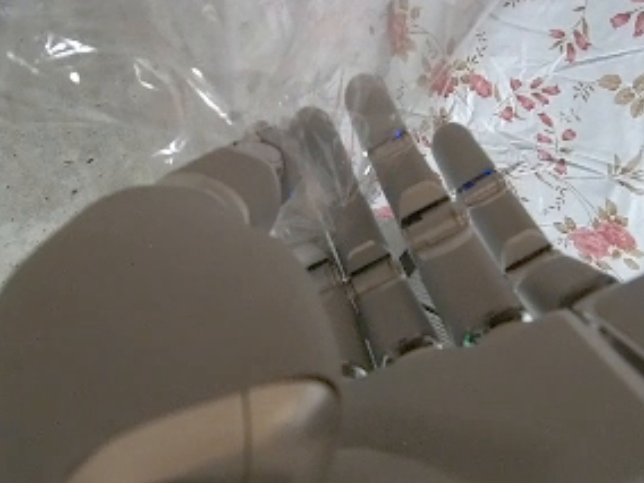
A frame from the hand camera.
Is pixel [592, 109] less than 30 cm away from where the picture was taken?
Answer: no
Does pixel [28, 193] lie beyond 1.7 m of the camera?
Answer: no
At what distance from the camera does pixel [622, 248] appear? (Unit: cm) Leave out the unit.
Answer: 73
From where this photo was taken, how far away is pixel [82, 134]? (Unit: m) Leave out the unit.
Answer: 0.91
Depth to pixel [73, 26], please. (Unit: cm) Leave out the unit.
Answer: 84
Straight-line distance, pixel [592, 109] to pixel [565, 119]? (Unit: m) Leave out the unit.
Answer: 0.04
